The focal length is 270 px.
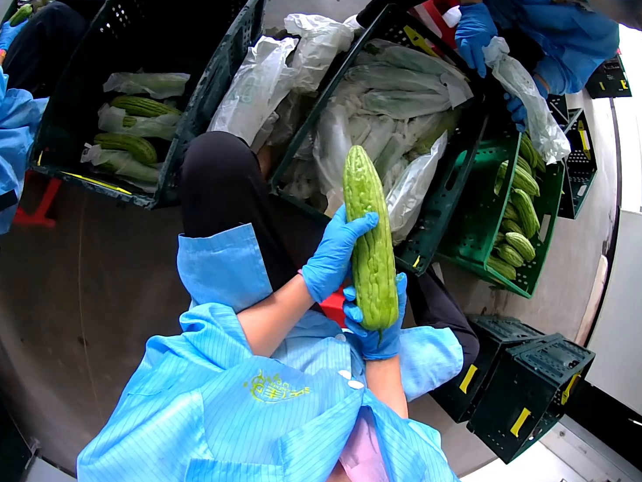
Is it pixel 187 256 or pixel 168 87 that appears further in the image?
pixel 168 87

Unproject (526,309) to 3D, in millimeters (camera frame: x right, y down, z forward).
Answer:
(1227, 395, 1224)

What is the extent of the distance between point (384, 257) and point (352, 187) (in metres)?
0.116

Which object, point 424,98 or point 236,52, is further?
point 424,98

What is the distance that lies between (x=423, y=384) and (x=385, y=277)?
299 millimetres

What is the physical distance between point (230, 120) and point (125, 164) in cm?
33.5

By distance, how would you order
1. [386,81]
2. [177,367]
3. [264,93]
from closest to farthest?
[177,367] < [264,93] < [386,81]

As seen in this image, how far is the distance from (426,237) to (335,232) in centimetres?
33.9

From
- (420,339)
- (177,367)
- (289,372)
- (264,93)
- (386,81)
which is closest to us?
(177,367)

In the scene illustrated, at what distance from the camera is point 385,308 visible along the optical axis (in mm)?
375

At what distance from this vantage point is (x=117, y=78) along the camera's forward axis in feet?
1.607

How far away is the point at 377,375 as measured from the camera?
41.2cm

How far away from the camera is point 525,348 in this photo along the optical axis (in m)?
0.763

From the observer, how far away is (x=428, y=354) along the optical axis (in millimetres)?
504

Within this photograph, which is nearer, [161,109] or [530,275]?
[161,109]

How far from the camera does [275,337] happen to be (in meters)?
0.351

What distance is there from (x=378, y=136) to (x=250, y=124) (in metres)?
0.334

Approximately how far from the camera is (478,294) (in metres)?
1.077

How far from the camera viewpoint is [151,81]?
1.839 ft

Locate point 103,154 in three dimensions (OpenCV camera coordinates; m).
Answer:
(-0.596, -0.244, 0.534)

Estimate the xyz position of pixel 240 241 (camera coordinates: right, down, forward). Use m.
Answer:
(-0.096, 0.000, 0.312)

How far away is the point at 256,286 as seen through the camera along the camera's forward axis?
0.336 m

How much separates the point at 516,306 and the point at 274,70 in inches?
60.48
